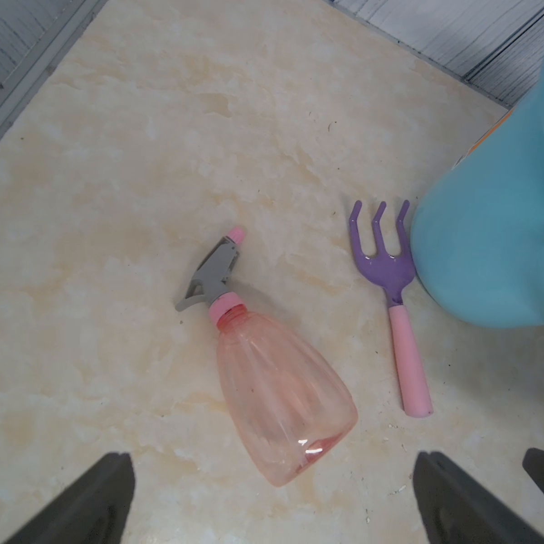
In this wrist-cam shot, is the translucent pink spray bottle @ (292, 409) right of the fingers? (Y/N) Y.
depth from camera for the translucent pink spray bottle @ (292, 409)
Use a full sentence. The camera sees the translucent pink spray bottle @ (292, 409) at a depth of 20.3 centimetres.
